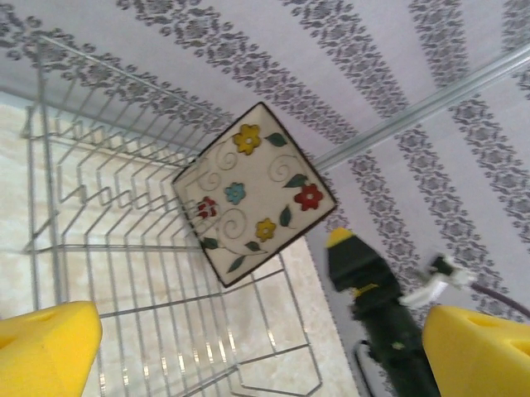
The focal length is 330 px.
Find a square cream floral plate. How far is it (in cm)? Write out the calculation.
Position in the image: (251, 193)
Opposite edges: (194, 231), (301, 153)
Size in pixels = sqrt((301 - 194)^2 + (231 - 153)^2) = 132 px
Actual size: about 21.3 cm
Distance = focal length * actual size / size in pixels = 330 * 21.3 / 132 = 53.2 cm
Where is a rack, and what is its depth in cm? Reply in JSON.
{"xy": [113, 239], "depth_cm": 43.2}
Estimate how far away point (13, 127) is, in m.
0.389
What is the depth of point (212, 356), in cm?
47.6
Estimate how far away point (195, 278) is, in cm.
51.5
